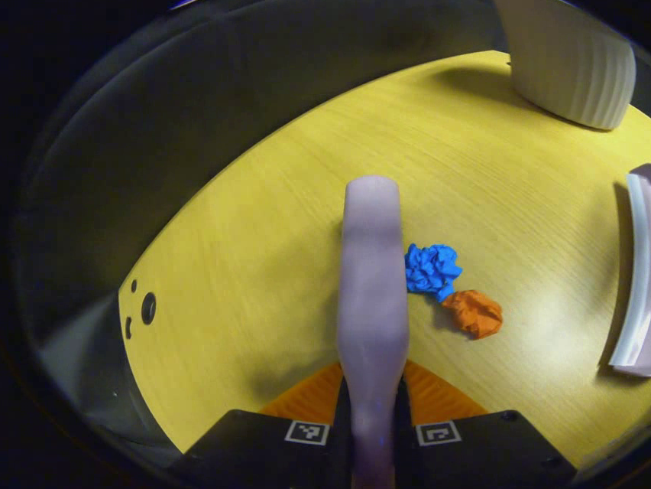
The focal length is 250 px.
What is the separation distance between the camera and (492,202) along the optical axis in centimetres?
16.2

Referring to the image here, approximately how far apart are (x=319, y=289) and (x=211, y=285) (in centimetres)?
13.1

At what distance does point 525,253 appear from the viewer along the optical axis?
135 mm

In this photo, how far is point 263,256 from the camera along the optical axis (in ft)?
0.75

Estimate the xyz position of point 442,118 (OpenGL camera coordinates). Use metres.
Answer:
(0.127, 0.170, -0.227)

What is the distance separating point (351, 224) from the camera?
0.13m

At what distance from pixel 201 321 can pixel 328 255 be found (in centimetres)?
16.1

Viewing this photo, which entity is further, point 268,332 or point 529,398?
point 268,332

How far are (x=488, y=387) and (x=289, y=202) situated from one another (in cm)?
25.3

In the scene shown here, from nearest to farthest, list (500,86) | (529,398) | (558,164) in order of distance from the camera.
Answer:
1. (529,398)
2. (558,164)
3. (500,86)

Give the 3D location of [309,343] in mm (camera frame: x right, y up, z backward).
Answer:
(-15, -85, -173)

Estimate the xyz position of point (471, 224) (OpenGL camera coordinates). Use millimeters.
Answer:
(111, 18, -163)

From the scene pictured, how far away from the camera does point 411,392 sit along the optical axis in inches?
3.53

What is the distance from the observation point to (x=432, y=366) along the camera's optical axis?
0.431 feet

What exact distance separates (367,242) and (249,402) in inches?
7.44

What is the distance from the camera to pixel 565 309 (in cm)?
10.3

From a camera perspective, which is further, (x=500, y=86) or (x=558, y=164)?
(x=500, y=86)

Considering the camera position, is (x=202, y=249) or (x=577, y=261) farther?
(x=202, y=249)

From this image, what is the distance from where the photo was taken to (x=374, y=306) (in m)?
0.10

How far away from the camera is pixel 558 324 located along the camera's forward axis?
10.2 cm

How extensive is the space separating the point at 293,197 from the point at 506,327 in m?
0.23

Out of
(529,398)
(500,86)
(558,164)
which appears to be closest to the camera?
(529,398)

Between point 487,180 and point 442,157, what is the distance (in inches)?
2.06
